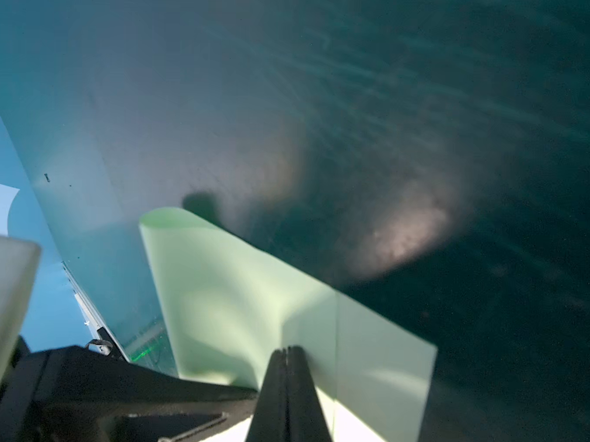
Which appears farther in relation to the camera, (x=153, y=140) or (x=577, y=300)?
(x=153, y=140)

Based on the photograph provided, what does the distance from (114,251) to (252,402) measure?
16.8 centimetres

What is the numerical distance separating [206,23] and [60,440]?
0.13m

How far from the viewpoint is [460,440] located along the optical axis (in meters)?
0.07

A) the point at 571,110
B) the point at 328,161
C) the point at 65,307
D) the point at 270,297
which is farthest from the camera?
the point at 65,307

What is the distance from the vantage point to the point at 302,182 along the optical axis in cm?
6.7

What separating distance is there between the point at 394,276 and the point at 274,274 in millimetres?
37

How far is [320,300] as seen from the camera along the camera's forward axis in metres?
0.08

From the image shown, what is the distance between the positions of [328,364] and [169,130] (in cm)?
8.6

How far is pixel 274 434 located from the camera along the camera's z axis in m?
0.07

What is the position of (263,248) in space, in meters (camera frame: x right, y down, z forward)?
(-0.010, 0.007, 0.088)

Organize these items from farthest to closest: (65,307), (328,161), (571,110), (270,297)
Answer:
(65,307), (270,297), (328,161), (571,110)

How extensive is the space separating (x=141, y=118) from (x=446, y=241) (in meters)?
0.11

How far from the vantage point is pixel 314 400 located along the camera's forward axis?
2.92 inches

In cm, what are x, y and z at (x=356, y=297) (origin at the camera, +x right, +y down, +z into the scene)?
(1.4, 1.6, 7.1)

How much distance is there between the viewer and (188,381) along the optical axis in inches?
4.43

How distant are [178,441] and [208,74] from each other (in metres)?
0.13

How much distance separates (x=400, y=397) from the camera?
0.07 meters

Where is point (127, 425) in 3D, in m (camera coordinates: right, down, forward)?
(-0.069, 0.078, 0.123)

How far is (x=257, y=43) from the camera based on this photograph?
5.9cm

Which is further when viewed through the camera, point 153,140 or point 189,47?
point 153,140

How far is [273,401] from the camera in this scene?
7.5cm

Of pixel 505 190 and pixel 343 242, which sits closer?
pixel 505 190
